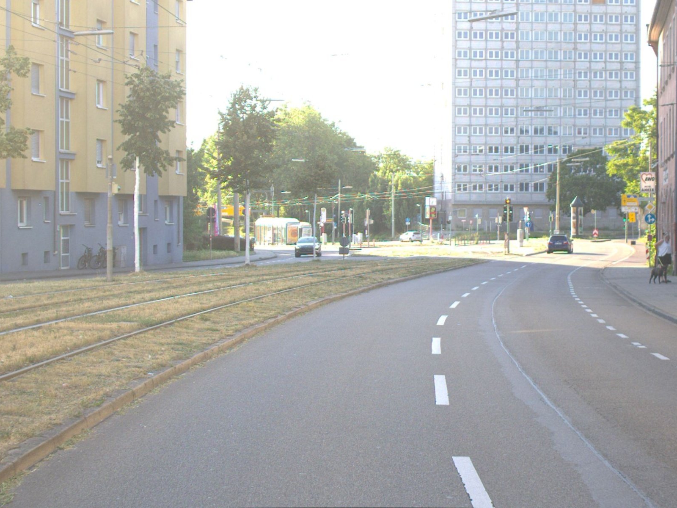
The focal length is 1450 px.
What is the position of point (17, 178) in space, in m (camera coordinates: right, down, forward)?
(-12.75, -2.96, 57.64)

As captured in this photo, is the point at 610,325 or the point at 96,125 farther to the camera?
the point at 96,125

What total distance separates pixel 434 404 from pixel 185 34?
6804 centimetres

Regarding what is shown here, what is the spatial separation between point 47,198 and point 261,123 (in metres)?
10.1

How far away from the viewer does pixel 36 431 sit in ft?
32.6

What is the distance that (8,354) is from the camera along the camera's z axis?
1501 cm

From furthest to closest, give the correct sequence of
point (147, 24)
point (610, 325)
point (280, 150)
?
point (147, 24), point (280, 150), point (610, 325)

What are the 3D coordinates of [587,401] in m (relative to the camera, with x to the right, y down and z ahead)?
(2.30, 1.36, 13.41)

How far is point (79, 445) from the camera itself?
10.1 m

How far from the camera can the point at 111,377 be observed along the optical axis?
44.4 feet

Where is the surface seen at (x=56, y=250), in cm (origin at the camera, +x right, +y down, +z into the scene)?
(-1229, -16, 6307)

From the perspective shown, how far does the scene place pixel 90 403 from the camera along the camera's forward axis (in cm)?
1155

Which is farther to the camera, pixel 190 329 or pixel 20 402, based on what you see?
pixel 190 329

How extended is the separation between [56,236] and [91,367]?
49.8 metres

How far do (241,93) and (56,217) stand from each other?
10.0 m

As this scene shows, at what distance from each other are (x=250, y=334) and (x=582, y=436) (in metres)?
9.70

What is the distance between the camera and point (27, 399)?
11709mm

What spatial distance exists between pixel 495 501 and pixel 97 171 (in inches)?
2365

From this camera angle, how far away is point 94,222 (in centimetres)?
6759

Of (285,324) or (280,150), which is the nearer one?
(285,324)

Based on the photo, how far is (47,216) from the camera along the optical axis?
6223 centimetres

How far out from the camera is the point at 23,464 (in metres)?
8.79

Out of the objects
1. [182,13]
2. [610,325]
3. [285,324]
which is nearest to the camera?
[285,324]
